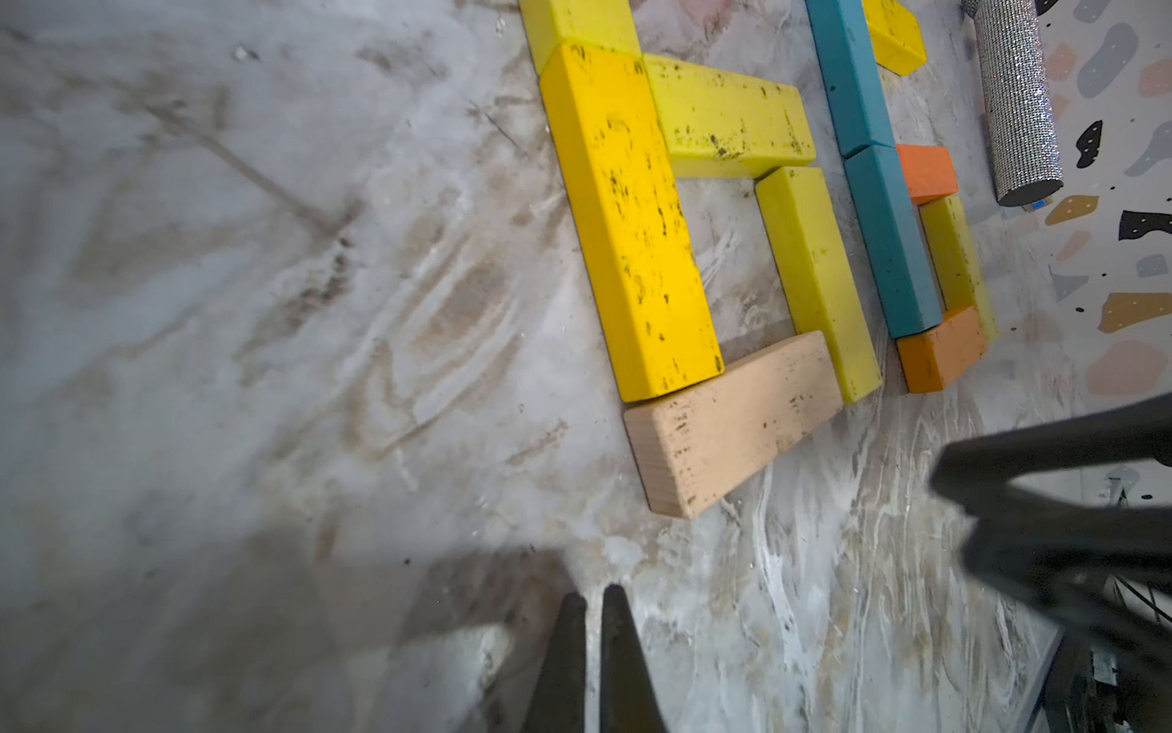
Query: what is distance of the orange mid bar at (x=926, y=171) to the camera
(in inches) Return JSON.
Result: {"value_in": 9}
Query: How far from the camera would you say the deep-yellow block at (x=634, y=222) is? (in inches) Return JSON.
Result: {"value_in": 4}
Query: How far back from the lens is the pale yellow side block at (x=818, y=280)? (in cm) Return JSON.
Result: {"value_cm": 16}
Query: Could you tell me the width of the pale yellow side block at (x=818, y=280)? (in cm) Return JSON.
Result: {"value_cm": 3}
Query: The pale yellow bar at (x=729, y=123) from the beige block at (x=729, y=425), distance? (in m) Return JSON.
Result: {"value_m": 0.10}
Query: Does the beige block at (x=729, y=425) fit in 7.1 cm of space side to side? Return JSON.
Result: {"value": true}
